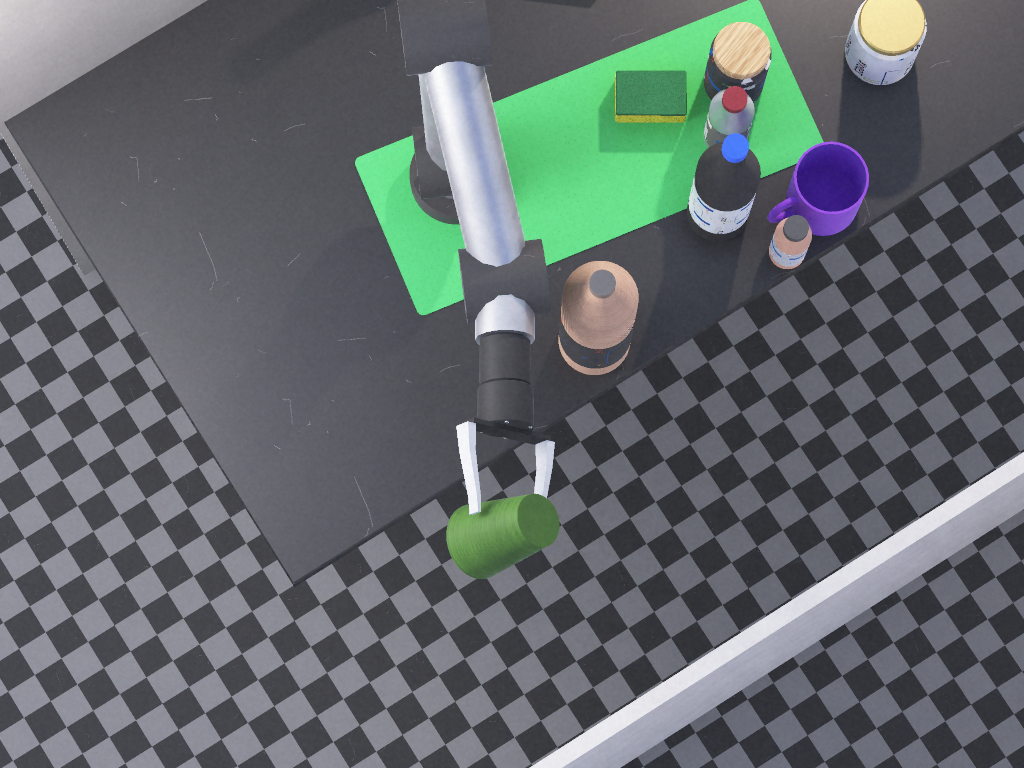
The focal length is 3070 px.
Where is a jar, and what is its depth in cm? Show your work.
Pixel: (738, 60)
Edges: (708, 56), (767, 69)
Size in pixels = sqrt((767 - 708)^2 + (69 - 56)^2) = 60 px
True size: about 7.2 cm
Depth = focal length * true size / size in pixels = 3070 * 7.2 / 60 = 368.4 cm
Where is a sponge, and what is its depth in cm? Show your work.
Pixel: (650, 96)
Edges: (615, 95), (686, 96)
Size in pixels = sqrt((686 - 615)^2 + (96 - 95)^2) = 71 px
True size: about 8.7 cm
Depth = focal length * true size / size in pixels = 3070 * 8.7 / 71 = 376.2 cm
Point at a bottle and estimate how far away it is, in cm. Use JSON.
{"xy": [790, 242], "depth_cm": 367.2}
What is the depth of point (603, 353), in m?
3.621
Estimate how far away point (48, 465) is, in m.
4.546
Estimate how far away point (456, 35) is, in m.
3.359
